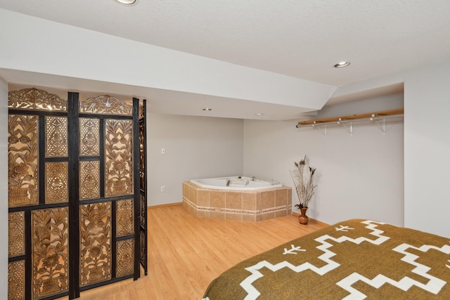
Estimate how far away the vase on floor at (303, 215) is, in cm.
381.6
